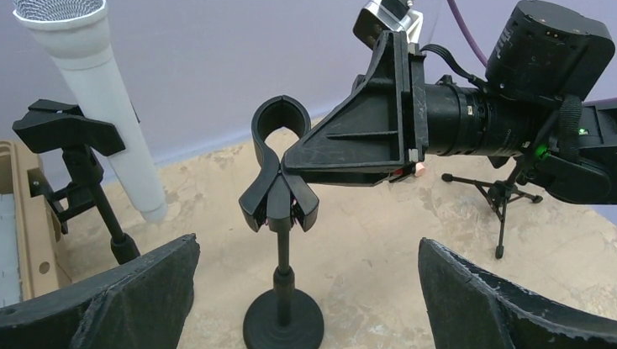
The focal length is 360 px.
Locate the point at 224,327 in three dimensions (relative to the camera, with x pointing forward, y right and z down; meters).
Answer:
(0.488, -0.113, 0.207)

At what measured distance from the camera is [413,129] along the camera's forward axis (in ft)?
0.841

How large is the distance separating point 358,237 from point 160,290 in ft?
1.703

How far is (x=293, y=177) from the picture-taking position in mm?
251

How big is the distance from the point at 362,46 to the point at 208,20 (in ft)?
1.193

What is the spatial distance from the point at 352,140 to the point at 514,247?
0.511 m

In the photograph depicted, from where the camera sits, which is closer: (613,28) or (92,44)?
(92,44)

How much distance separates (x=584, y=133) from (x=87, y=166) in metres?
0.405

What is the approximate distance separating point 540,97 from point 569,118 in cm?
2.5

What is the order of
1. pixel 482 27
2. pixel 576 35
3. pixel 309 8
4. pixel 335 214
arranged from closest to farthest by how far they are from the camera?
pixel 576 35, pixel 335 214, pixel 309 8, pixel 482 27

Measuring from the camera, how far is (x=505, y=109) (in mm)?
273

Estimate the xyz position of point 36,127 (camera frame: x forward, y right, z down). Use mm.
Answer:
(283, -205, -35)

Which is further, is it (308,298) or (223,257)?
(223,257)

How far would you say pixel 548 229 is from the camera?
64.5cm

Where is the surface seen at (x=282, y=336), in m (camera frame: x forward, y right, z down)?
(0.469, -0.033, 0.213)

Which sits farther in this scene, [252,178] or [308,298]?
[252,178]

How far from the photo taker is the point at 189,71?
2.125ft

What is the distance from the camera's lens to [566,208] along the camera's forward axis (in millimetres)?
687

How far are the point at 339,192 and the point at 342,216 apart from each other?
60 millimetres

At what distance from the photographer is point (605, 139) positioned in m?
0.248

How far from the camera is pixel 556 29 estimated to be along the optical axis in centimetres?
22.1

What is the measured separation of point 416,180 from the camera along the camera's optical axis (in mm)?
719

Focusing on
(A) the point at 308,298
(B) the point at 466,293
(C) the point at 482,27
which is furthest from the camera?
(C) the point at 482,27
